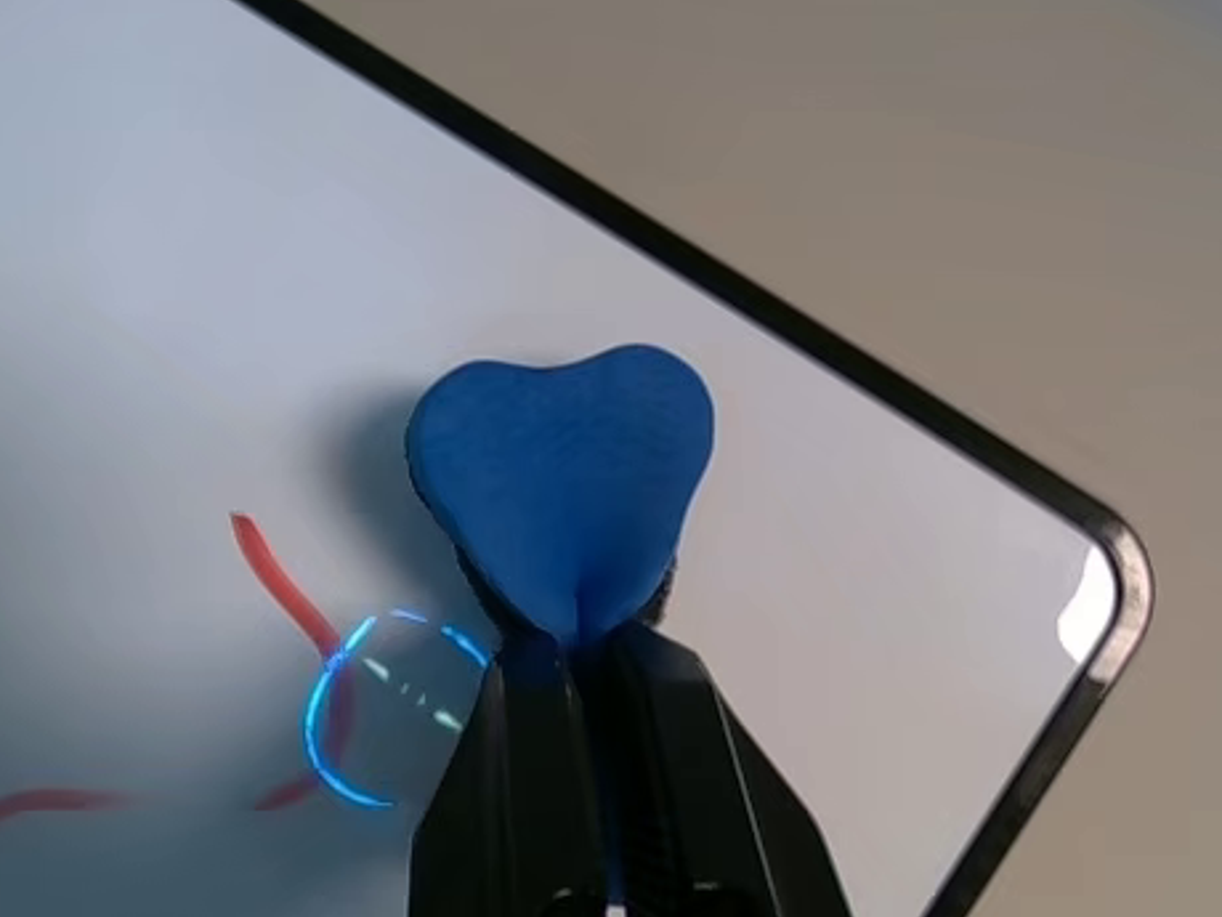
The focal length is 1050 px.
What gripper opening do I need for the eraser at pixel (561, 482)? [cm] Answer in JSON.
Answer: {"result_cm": 3.5}
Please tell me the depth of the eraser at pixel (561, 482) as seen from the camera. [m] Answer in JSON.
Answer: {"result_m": 0.134}
